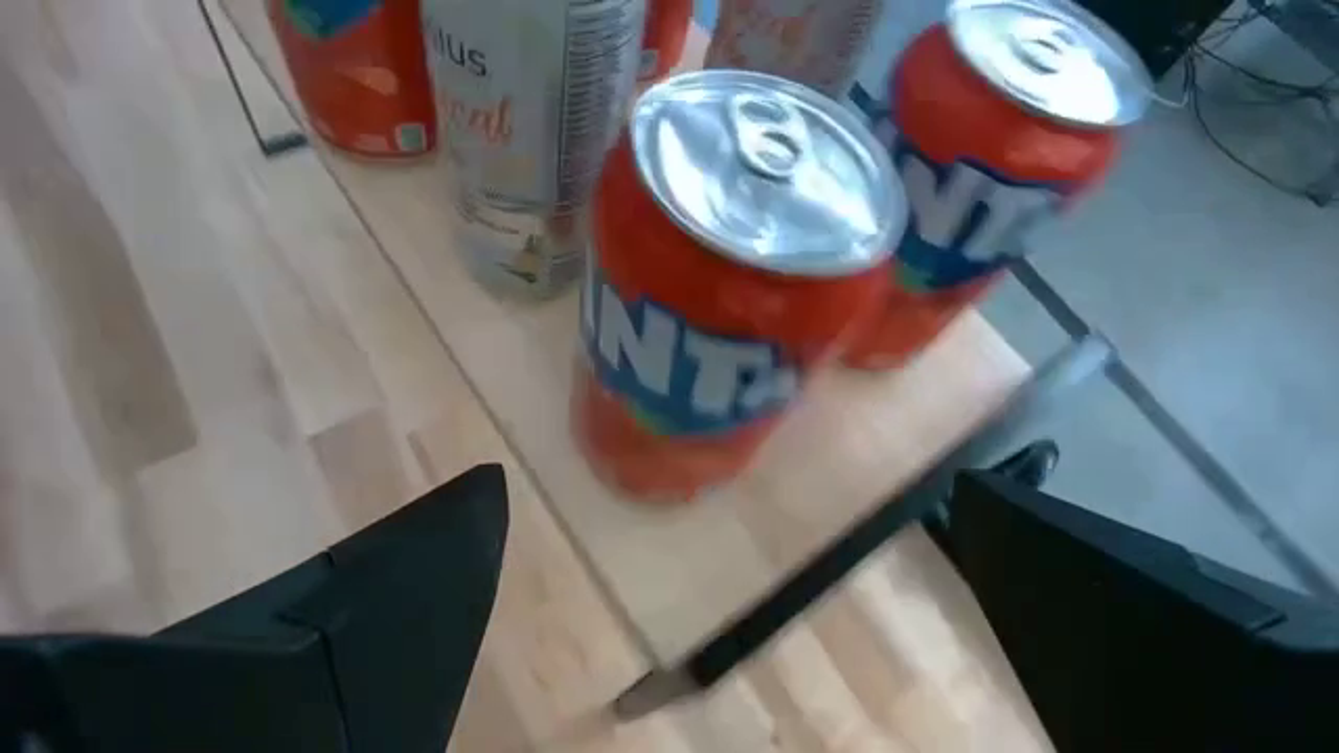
Horizontally, relative to the carried can @ [750, 201], is the silver can @ [532, 59] left or right in the picture? Return JSON.
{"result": "left"}
Is the red Fanta can @ [350, 40] on the right-hand or left-hand side of the carried can @ [750, 201] in this picture? Return JSON.
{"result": "left"}
Does the red Fanta can @ [350, 40] lie closer to the camera than the carried can @ [750, 201], or farther from it? Return JSON.
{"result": "farther"}
With the gripper camera view in mind, would the carried can @ [750, 201] be narrower than 2 centimeters? Return JSON.
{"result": false}
